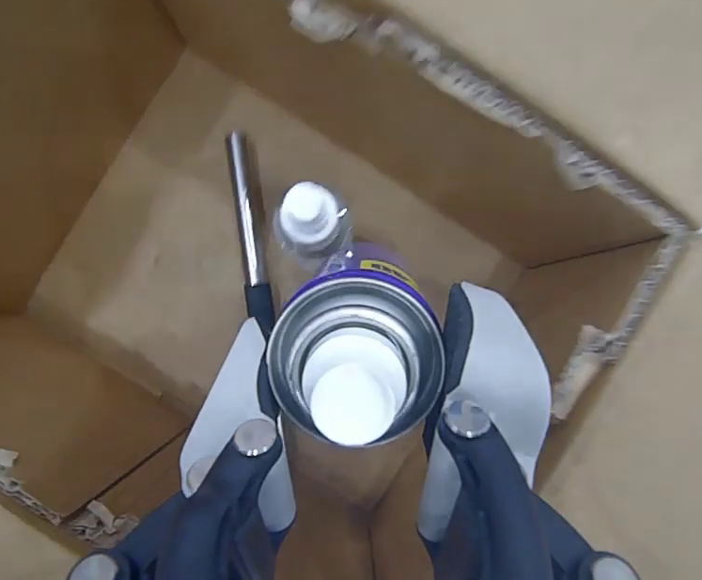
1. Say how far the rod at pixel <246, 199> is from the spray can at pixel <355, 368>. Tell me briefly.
Roughly 9.7 inches in a straight line.
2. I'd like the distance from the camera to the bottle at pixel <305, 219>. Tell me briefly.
The depth is 7.7 inches.
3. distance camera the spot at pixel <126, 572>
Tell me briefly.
Around 2.8 inches.
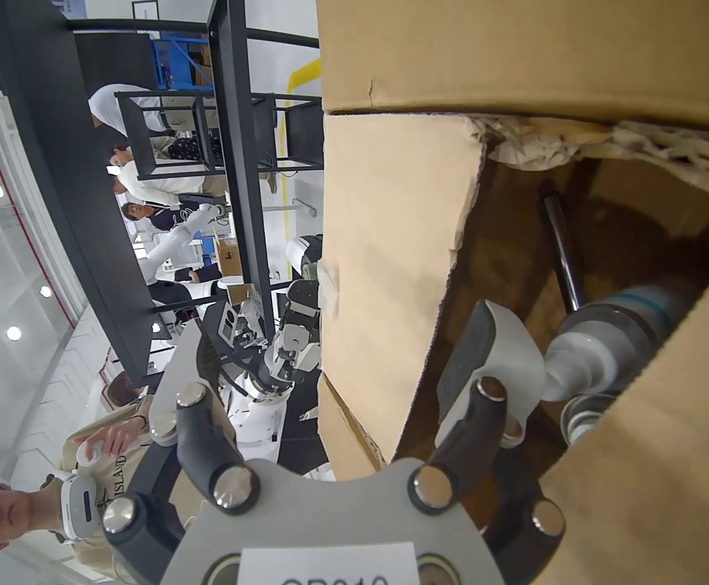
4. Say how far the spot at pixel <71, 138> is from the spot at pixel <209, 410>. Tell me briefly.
Roughly 27.5 inches in a straight line.
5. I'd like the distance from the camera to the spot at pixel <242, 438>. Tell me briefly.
The depth is 16.2 inches.
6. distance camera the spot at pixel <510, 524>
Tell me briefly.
Around 2.4 inches.
